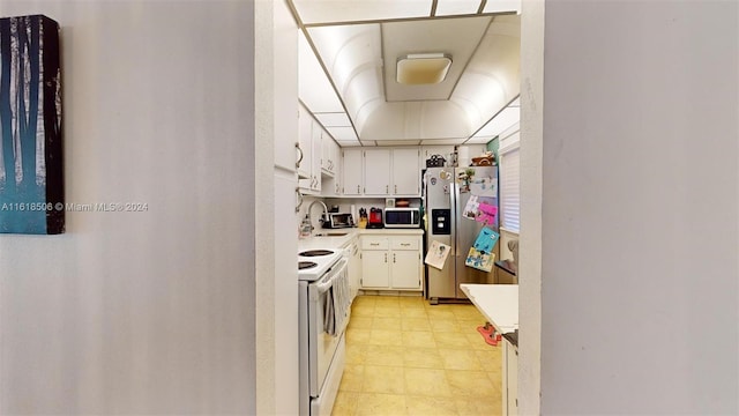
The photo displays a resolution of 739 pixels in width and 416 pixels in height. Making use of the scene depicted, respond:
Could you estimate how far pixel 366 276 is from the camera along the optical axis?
12.7 feet

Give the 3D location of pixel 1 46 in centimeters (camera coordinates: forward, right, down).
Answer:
(74, -97, -43)

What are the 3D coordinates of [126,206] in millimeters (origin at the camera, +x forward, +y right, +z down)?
(764, -667, -5)

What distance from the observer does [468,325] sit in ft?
9.89

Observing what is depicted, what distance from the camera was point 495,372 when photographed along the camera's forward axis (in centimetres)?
213

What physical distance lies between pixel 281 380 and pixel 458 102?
2.99 metres

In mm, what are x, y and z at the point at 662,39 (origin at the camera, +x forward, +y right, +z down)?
(523, 550, -316)

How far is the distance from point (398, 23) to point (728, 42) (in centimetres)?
154

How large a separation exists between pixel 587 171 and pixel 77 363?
1391 millimetres

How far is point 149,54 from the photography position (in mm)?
752

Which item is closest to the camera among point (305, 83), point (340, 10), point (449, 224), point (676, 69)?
point (676, 69)

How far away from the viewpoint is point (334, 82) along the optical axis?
2.06m

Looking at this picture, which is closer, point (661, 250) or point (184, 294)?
point (661, 250)

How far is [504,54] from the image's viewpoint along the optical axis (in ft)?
6.71

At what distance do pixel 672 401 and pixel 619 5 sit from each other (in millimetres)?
773

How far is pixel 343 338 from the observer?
221 centimetres

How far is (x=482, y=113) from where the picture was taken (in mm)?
3062

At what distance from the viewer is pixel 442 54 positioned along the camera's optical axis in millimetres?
2057

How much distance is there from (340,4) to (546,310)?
1360 mm

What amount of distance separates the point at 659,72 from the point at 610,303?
45cm

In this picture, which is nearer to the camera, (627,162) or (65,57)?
(627,162)

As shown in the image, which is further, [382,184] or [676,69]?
[382,184]

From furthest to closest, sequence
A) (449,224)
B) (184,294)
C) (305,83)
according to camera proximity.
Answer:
1. (449,224)
2. (305,83)
3. (184,294)
